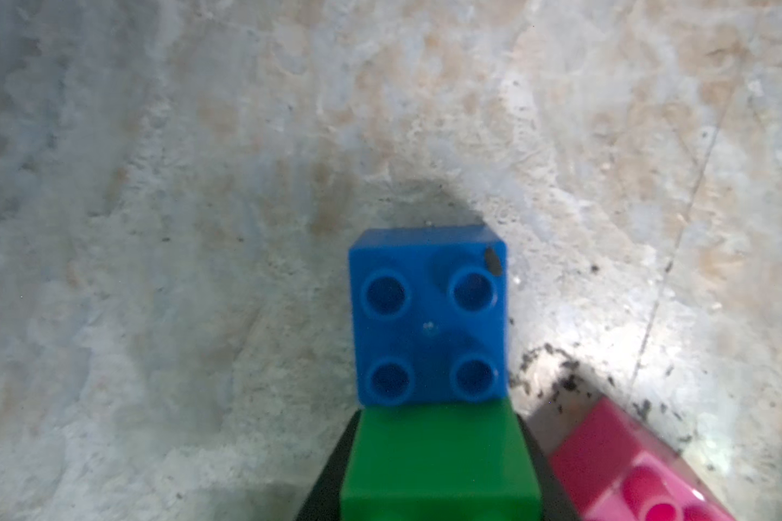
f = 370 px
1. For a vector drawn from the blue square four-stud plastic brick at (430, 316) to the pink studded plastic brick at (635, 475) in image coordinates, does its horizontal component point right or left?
right
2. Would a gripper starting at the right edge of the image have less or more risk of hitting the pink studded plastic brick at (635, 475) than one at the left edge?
more
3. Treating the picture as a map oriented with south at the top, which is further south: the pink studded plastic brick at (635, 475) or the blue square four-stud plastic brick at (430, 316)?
the blue square four-stud plastic brick
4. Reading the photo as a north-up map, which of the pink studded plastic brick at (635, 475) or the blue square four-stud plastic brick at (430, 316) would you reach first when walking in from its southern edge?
the pink studded plastic brick
